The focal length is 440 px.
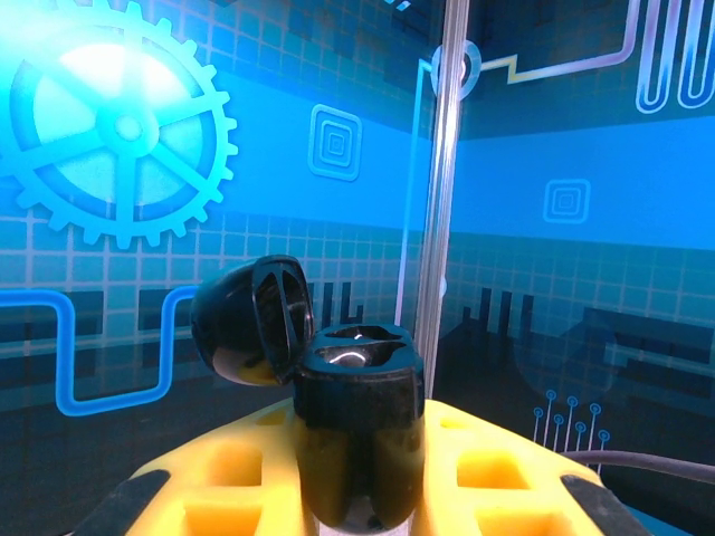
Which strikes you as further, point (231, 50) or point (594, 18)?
point (594, 18)

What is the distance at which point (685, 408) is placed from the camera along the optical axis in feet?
2.070

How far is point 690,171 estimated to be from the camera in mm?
626

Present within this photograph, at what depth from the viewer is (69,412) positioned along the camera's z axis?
507 mm

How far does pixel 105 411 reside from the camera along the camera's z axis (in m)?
0.534

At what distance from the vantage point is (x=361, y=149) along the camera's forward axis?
2.577 feet

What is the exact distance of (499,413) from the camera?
0.841 m

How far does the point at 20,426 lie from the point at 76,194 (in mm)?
264

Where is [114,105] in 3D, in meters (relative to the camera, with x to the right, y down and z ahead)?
(-0.287, -0.191, 0.508)

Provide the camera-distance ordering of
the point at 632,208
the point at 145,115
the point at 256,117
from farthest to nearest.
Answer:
the point at 632,208
the point at 256,117
the point at 145,115

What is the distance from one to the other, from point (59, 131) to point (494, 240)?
71.1cm

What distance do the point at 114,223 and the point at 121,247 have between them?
2.9cm

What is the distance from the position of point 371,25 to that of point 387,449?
843 millimetres

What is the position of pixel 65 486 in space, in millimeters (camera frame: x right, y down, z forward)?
(-346, 260, 510)

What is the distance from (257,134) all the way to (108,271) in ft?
0.918

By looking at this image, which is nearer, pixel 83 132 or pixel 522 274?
pixel 83 132

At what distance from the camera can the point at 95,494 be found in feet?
1.751

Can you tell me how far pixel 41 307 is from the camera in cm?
47.9

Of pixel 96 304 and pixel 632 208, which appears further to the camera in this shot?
pixel 632 208

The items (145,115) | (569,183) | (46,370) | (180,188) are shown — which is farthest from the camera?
(569,183)

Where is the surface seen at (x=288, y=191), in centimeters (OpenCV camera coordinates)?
(-10.8, -12.0, 68.9)

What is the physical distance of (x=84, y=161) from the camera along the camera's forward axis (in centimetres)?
49.4

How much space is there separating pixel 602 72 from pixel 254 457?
84.2 cm
